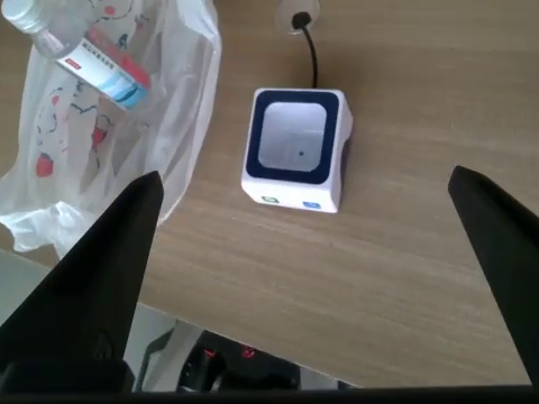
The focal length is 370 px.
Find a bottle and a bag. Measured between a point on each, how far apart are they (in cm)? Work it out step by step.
Bottle: pixel (56, 21), depth ≈ 33.0 cm
Bag: pixel (91, 146), depth ≈ 47.6 cm
Difference across the image ≈ 10.1 cm
Depth difference = 47.6 - 33.0 = 14.6 cm
Straight-line distance = sqrt(difference across the image^2 + depth difference^2) = sqrt(10.1^2 + 14.6^2) = 17.8 cm
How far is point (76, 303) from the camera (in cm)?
7.3
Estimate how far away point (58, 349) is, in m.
0.064
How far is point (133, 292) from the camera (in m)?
0.096
